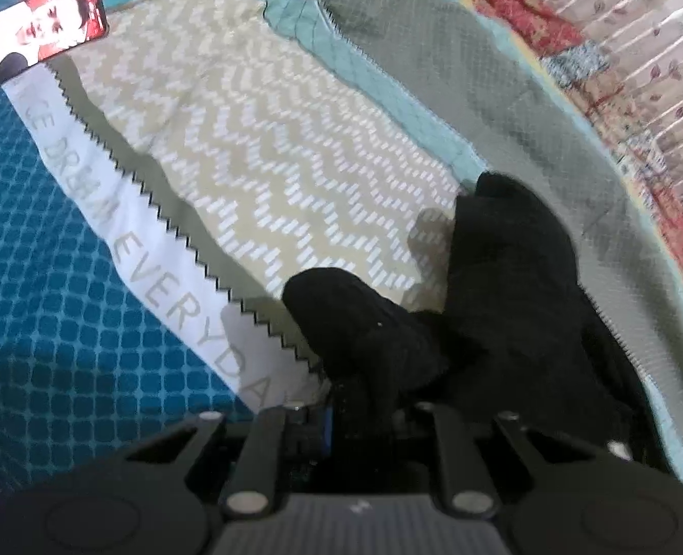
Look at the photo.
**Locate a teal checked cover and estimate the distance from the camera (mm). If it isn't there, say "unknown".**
x=33, y=281, 148 millimetres

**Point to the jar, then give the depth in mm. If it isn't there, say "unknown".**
unknown

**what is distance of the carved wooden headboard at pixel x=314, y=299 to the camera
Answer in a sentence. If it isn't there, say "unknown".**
unknown

